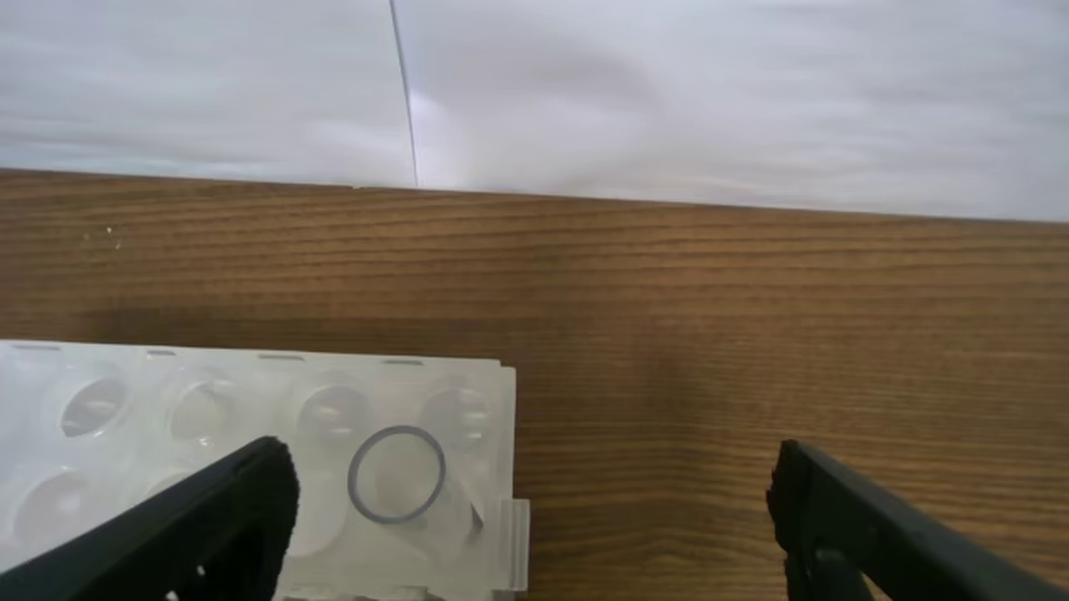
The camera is 0.224 meters above the table.
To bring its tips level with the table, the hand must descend 0.123 meters.
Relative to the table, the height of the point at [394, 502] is 0.087 meters.
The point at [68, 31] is 0.081 meters above the table.
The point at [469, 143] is 0.035 meters above the table.
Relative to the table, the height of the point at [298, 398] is 0.089 meters.
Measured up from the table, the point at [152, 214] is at 0.000 meters.
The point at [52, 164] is 0.000 meters above the table.
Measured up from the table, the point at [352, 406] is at 0.089 meters.
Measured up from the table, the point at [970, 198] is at 0.018 meters.
